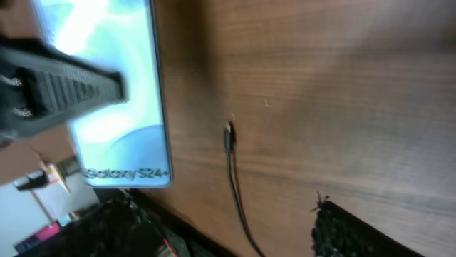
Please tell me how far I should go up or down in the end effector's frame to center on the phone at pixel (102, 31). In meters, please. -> up: 0.066
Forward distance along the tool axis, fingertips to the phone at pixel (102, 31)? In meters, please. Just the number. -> 0.086
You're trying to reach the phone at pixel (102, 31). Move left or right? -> left
